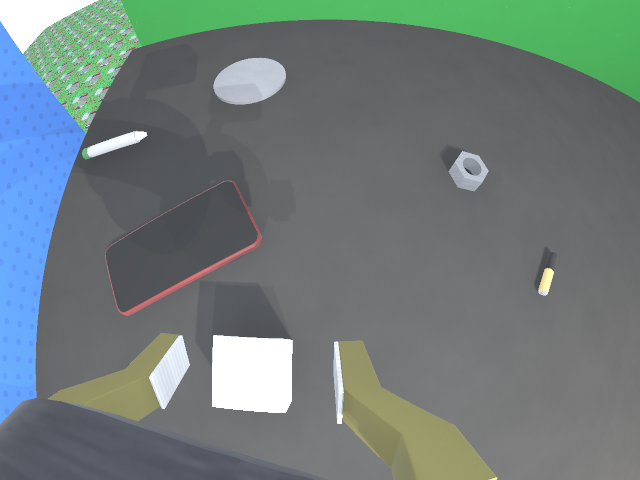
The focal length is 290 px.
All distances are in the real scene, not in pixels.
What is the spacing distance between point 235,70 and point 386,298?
12.16 inches

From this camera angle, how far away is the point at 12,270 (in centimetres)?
32.1

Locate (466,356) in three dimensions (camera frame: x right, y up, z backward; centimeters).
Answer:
(11.7, -9.3, -20.2)

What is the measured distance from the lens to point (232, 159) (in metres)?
0.264

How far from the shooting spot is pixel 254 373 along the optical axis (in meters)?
0.158

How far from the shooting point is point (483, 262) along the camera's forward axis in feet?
0.753

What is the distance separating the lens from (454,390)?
19.3cm

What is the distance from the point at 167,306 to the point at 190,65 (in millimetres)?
315

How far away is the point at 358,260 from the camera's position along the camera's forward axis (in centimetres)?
23.0

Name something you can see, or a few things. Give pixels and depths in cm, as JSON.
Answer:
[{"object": "marker", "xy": [114, 144], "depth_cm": 26.2}, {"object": "phone", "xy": [180, 247], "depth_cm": 22.4}, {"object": "battery", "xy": [548, 273], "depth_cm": 21.6}, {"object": "coaster", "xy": [249, 81], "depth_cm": 29.9}, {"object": "block", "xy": [252, 373], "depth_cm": 15.8}, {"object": "nut", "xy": [471, 166], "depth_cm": 25.7}]

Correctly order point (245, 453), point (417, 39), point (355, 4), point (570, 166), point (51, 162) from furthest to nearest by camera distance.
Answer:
point (51, 162) → point (355, 4) → point (417, 39) → point (570, 166) → point (245, 453)

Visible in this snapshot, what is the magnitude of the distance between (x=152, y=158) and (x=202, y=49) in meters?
0.200

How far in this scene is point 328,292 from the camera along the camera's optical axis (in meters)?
0.221

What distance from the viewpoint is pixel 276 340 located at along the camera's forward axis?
0.541 feet

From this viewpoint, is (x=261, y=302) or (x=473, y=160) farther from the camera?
(x=473, y=160)

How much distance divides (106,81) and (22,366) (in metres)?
2.182

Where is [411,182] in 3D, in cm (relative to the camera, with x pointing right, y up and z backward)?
(8.4, 5.2, -25.6)

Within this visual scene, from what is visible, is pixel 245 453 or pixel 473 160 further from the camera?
pixel 473 160
